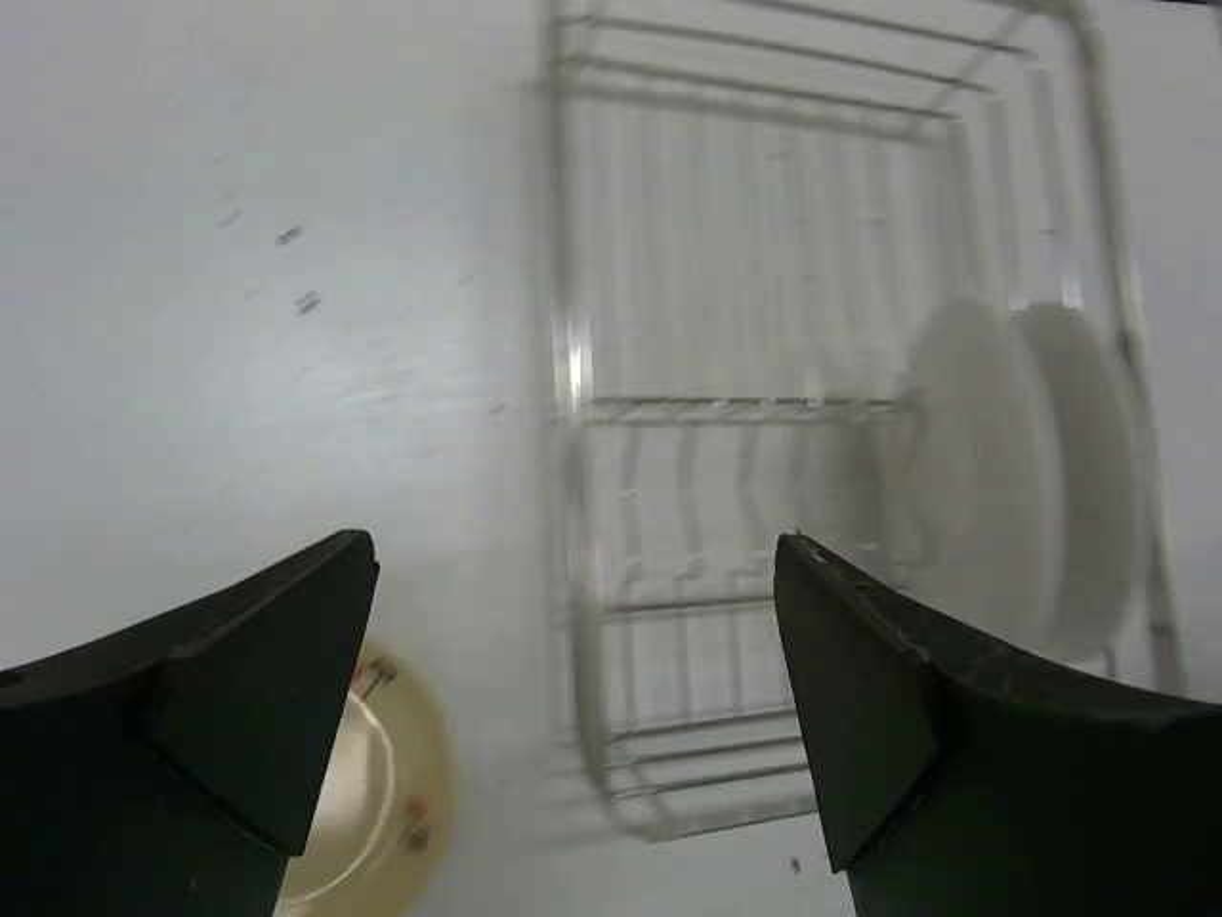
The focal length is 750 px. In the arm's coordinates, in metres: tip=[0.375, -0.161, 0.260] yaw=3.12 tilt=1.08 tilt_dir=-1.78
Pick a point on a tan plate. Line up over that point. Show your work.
Tan plate: at (384, 820)
Where the gripper would land: (429, 575)
Gap right in the picture: about -0.017 m
Gap up in the picture: about -0.116 m
Picture right, in the arm's axes = (cos(yaw), sin(yaw)) = (cos(3.12), sin(3.12)) = (-1.000, 0.022)
Picture up, in the arm's axes = (-sin(yaw), cos(yaw)) = (-0.022, -1.000)
Move = gap right * picture right + gap up * picture up = -0.017 * (-1.000, 0.022) + (-0.116) * (-0.022, -1.000) = (0.020, 0.116) m
Goal = tip + move = (0.375, -0.161) + (0.020, 0.116) = (0.395, -0.045) m
Length of the move = sqrt(0.020^2 + 0.116^2) = 0.118 m
Lined up before moving (within 0.02 m)? 0.118 >= 0.02, so no
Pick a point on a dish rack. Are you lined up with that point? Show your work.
Dish rack: at (787, 176)
Where the gripper would land: (429, 575)
Gap right in the picture: about 0.213 m
Gap up in the picture: about 0.255 m
Picture right, in the arm's axes = (cos(yaw), sin(yaw)) = (cos(3.12), sin(3.12)) = (-1.000, 0.022)
Picture up, in the arm's axes = (-sin(yaw), cos(yaw)) = (-0.022, -1.000)
Move = gap right * picture right + gap up * picture up = 0.213 * (-1.000, 0.022) + 0.255 * (-0.022, -1.000) = (-0.219, -0.250) m
Goal = tip + move = (0.375, -0.161) + (-0.219, -0.250) = (0.156, -0.411) m
Length of the move = sqrt((-0.219)^2 + (-0.250)^2) = 0.332 m
Lined up (within 0.02 m)? 0.332 >= 0.02, so no
